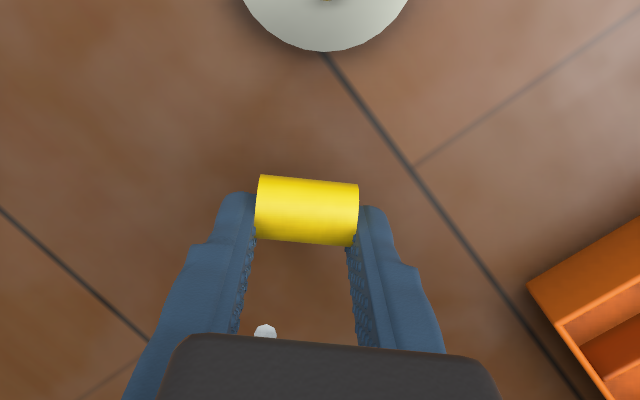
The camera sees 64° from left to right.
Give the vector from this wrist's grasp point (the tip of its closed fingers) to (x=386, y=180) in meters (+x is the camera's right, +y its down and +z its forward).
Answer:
(0.032, -0.015, 0.033)

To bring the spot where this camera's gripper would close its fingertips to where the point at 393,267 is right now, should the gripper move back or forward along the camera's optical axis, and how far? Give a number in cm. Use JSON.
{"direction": "back", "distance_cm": 3.9}

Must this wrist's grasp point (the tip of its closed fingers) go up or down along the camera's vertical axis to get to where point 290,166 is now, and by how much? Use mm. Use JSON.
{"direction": "up", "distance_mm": 20}

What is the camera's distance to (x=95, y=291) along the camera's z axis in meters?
0.22

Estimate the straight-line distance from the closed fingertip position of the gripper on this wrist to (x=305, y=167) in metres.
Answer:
0.04

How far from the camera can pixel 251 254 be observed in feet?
0.47

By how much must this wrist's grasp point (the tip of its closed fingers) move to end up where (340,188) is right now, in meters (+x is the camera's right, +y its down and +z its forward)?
(0.012, -0.011, -0.016)

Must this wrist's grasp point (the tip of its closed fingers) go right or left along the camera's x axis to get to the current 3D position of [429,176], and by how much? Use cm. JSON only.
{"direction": "right", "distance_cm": 4.9}

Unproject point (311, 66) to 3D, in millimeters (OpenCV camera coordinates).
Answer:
(-3, -48, 183)

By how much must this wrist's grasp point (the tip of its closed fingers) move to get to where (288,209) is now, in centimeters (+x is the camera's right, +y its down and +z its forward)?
(-0.4, -0.4, -2.0)

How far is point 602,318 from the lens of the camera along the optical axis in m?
0.23

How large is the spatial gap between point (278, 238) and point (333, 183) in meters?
0.02

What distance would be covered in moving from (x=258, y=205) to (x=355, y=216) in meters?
0.03

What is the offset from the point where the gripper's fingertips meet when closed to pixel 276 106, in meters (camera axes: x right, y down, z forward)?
(-0.011, -0.042, 0.021)

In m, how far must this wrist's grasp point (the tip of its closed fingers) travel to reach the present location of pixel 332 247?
0.05

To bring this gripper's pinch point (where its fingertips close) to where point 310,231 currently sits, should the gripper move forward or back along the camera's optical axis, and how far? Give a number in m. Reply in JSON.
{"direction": "back", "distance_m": 0.018}

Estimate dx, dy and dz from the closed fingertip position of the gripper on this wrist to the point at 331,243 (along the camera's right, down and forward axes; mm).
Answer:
(9, 6, -14)

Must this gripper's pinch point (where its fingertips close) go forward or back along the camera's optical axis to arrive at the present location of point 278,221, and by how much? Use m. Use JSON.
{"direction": "back", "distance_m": 0.020}

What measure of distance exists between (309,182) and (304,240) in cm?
1.8

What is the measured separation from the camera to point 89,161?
0.644 ft
